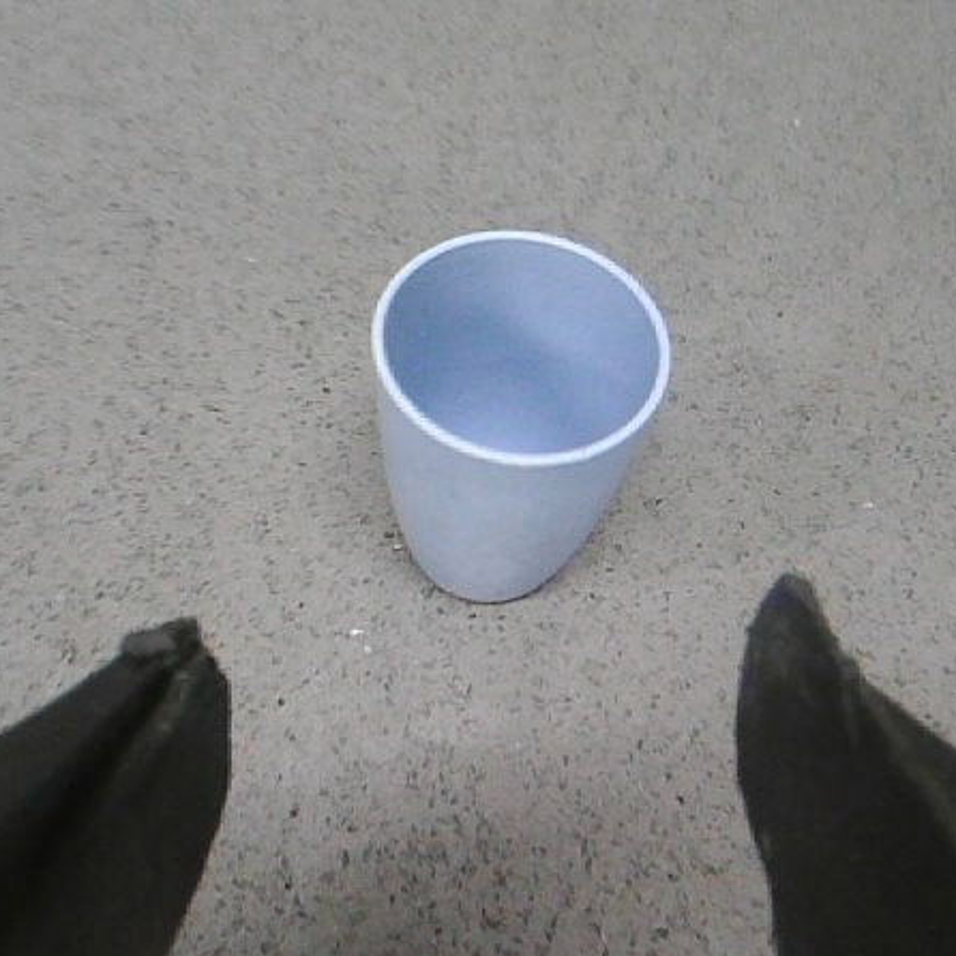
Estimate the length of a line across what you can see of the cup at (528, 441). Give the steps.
Real size ≈ 11.0 cm
Edges: (511, 232), (540, 584)
Size in pixels = sqrt((540 - 511)^2 + (584 - 232)^2) = 353 px
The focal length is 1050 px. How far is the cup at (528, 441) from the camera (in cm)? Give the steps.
Depth = focal length * real size / size in pixels = 1050 * 11.0 / 353 = 32.7 cm
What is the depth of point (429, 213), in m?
0.450
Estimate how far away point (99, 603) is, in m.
0.335
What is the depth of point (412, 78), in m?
0.501
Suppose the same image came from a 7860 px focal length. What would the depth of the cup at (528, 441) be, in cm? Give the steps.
Depth = focal length * real size / size in pixels = 7860 * 11.0 / 353 = 244.9 cm
